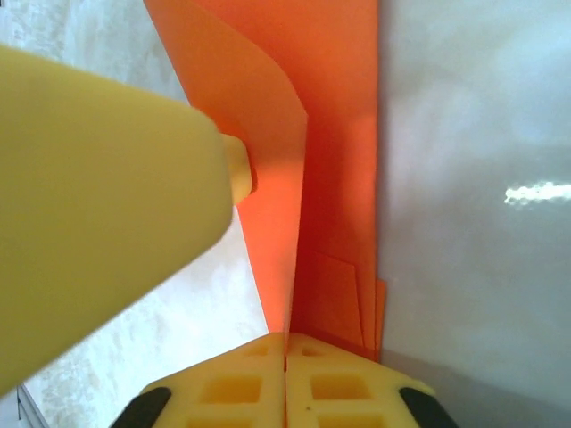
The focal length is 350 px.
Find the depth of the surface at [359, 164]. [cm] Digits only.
7.8

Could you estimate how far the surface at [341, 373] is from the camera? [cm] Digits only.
7.0

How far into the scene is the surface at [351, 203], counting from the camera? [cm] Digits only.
8.0

